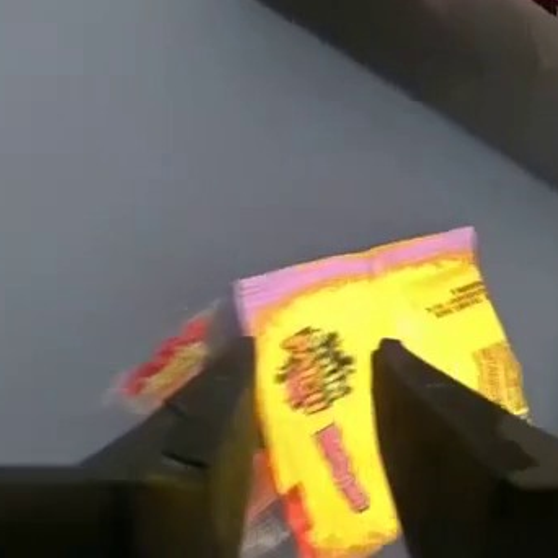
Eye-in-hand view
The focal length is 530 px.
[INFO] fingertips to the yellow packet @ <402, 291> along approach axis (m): 0.04
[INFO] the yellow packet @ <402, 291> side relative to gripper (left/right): right
